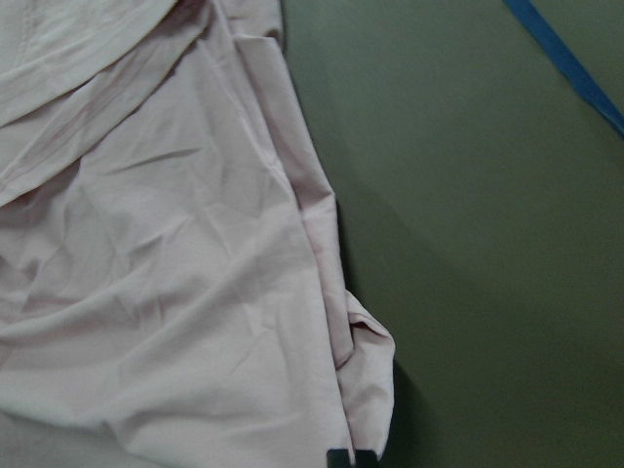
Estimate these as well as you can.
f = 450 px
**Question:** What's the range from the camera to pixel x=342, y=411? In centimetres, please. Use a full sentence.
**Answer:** In camera coordinates, pixel x=342, y=411 has a depth of 21 centimetres.

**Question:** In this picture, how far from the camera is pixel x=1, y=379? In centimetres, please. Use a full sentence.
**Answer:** From the lens, pixel x=1, y=379 is about 28 centimetres away.

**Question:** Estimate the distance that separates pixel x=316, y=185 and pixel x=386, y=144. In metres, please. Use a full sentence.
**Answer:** A straight line from pixel x=316, y=185 to pixel x=386, y=144 would be 0.04 metres long.

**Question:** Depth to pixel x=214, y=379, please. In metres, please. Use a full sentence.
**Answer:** Pixel x=214, y=379 is at a depth of 0.24 metres.

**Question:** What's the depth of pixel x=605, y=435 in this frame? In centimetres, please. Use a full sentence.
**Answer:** Pixel x=605, y=435 has a depth from the camera of 22 centimetres.

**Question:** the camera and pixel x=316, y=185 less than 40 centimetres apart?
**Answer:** Yes

